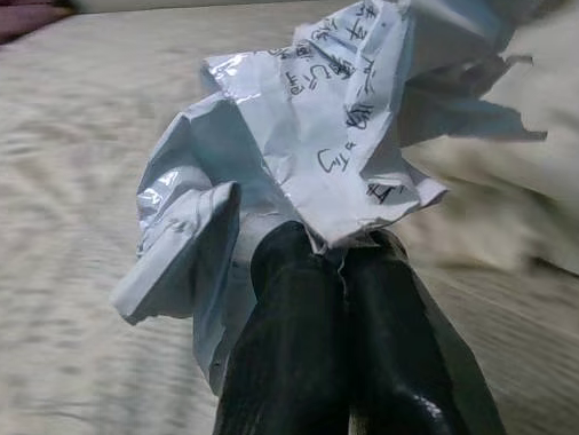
range to point (15,195): 382 mm
distance point (20,356) to point (576,210): 273 mm
point (306,195) distance from viewpoint: 90 mm
point (201,355) camera range: 110 mm
farther object (point (405,14) | point (518,226)): Point (518,226)
point (20,356) distance from viewpoint: 227 mm
depth to point (576,210): 215 mm
